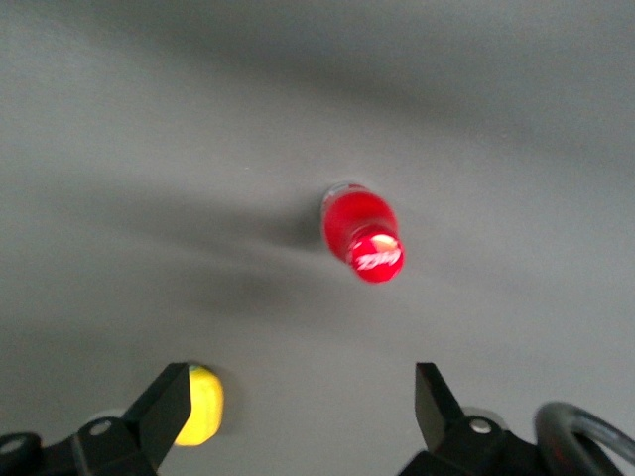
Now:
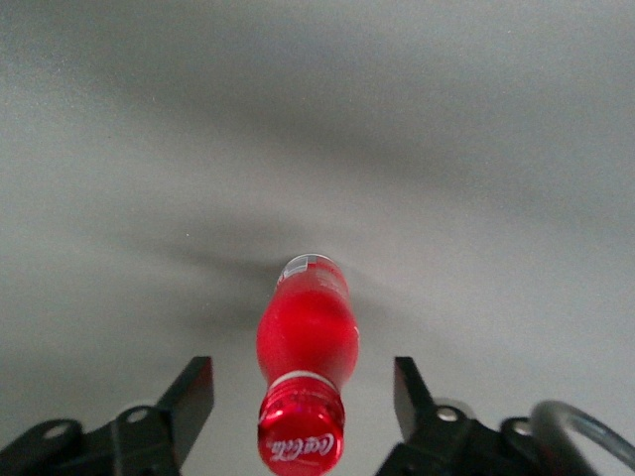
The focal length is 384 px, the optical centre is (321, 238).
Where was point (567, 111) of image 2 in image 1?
[555, 60]
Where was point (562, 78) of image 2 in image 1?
[552, 32]
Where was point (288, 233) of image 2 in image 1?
[327, 165]
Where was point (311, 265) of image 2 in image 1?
[348, 186]
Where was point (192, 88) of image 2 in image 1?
[248, 45]
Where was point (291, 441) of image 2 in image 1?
[366, 255]
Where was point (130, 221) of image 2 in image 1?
[199, 157]
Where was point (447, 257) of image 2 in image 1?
[456, 184]
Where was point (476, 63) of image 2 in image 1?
[481, 21]
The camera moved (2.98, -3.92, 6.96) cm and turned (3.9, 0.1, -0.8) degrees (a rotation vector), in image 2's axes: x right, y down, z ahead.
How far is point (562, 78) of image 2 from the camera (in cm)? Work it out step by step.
Match in image 1: (552, 32)
Lens distortion: small
Corrected for the turn = (552, 32) rotated by (-3.9, -0.1, 0.8) degrees = (546, 68)
Parallax in x = 546 − 562 = -16 px
Pixels from centre = 546 − 321 = 225 px
Depth = (focal length × move right − pixels from centre × move ahead) ÷ parallax = (384 × 2.98 − 225 × 6.96) ÷ (-16) = (1144.32 − 1566) ÷ (-16) = -421.68 ÷ (-16) = 26.4 cm
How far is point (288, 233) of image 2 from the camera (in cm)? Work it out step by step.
Match in image 1: (327, 165)
Lens distortion: small
Corrected for the turn = (327, 165) rotated by (-3.9, -0.1, 0.8) degrees = (327, 192)
Parallax in y = 192 − 233 = -41 px
Pixels from centre = 192 − 238 = -46 px
Depth = (focal length × move down − pixels from centre × move ahead) ÷ parallax = (384 × (-3.92) − (-46) × 6.96) ÷ (-41) = (-1505.28 − (-320.16)) ÷ (-41) = -1185.12 ÷ (-41) = 28.9 cm
